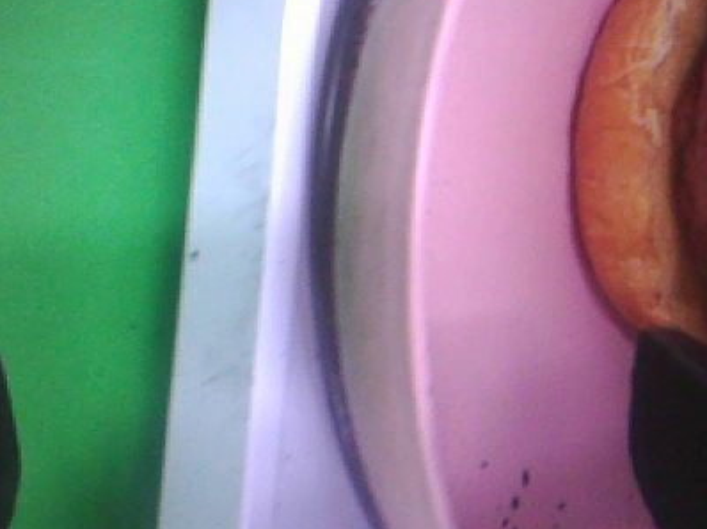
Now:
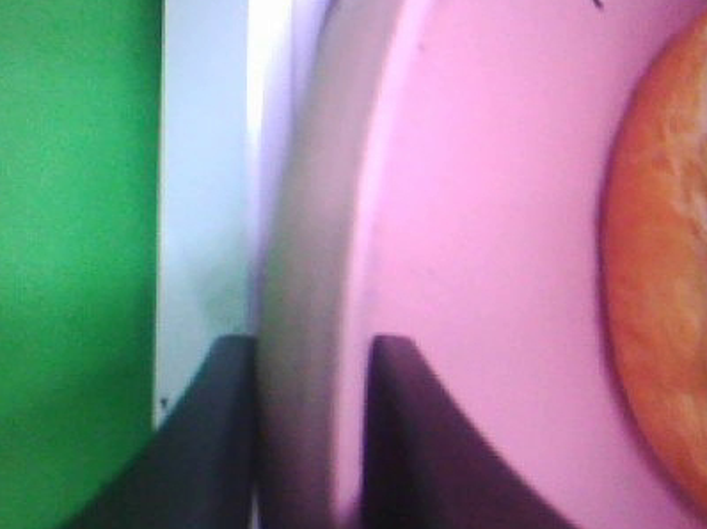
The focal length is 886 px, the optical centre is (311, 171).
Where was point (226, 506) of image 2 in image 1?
on the gripper
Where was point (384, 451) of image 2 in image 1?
on the gripper
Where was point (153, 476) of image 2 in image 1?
on the gripper
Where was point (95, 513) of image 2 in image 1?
on the gripper
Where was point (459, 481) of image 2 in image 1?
on the gripper
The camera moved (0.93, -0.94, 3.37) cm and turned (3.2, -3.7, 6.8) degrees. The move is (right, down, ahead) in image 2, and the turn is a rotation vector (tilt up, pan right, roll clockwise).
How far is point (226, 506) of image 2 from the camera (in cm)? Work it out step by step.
In image 1: it moves with the camera, so can't triangulate
Depth by eye: about 7.6 cm
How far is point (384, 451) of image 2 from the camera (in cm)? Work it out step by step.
In image 1: it moves with the camera, so can't triangulate
Depth by eye: about 10.2 cm
